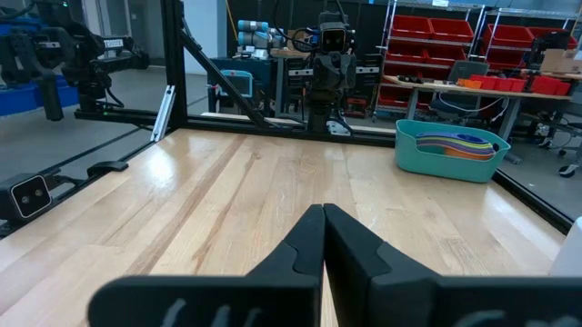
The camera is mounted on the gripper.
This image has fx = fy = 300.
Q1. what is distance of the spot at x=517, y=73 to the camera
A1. about 3.254 meters

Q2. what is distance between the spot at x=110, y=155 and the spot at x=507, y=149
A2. about 0.749 meters

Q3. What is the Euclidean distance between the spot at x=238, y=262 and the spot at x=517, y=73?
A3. about 4.065 meters

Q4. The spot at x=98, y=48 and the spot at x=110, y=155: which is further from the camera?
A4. the spot at x=98, y=48

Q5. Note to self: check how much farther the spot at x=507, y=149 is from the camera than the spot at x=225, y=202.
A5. about 0.103 meters

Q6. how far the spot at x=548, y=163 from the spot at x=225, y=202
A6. about 3.951 meters

